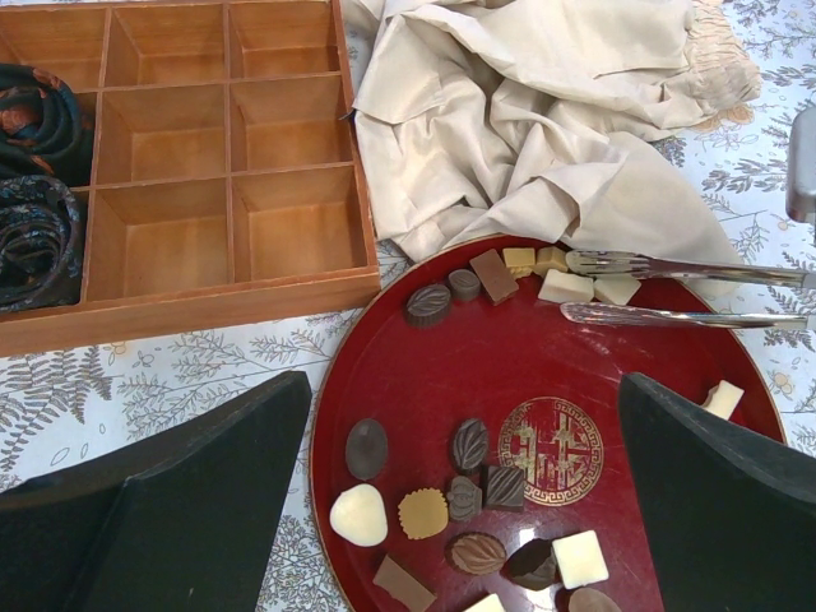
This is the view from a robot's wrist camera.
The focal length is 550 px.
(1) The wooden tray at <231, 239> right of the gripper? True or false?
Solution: False.
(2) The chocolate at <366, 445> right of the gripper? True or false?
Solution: False.
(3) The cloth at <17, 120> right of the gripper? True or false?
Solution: False.
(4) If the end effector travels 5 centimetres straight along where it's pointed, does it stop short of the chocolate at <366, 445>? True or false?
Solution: True.
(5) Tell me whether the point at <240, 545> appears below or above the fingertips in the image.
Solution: In the image, the point at <240, 545> is below the fingertips.
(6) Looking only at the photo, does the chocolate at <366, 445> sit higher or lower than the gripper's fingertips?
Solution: The chocolate at <366, 445> is lower in the photo.
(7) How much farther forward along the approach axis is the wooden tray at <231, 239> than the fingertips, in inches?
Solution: Projected onto the approach axis, the distance from the fingertips to the wooden tray at <231, 239> comes to 7.1 inches.
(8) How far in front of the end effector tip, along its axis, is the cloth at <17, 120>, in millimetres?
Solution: Ignoring sideways offset, the cloth at <17, 120> is ahead of the fingertips along the gripper's axis by 225 millimetres.
